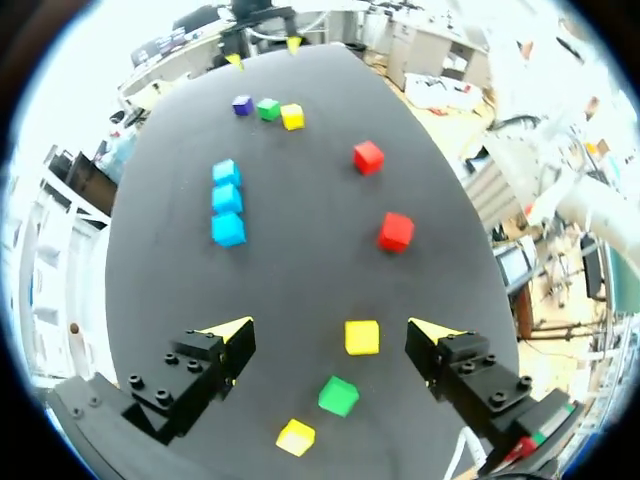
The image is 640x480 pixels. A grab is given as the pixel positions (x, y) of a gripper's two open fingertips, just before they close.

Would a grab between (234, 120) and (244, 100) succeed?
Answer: Yes

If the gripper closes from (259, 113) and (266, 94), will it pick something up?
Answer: No

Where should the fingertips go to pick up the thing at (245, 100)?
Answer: [[242, 117], [255, 100]]

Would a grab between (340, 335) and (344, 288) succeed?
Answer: No

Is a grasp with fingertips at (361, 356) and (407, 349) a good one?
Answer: No

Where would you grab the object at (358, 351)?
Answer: [[334, 337], [382, 334]]

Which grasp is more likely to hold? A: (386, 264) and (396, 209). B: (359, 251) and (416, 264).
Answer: A

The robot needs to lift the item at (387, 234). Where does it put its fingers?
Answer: [[371, 229], [413, 241]]

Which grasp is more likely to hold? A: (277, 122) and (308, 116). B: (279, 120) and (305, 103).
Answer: A

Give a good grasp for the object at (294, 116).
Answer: [[278, 123], [308, 117]]

